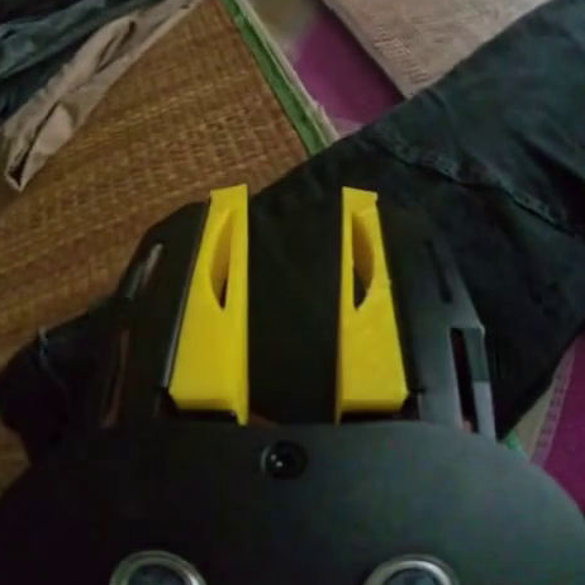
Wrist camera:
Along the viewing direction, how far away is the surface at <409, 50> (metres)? 0.334 m
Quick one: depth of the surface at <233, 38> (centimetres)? 33.5 cm
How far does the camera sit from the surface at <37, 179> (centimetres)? 30.7 cm
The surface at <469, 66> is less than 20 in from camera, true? yes
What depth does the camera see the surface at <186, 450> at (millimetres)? 58 mm
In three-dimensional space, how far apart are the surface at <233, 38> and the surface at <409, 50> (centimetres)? 21.0 cm
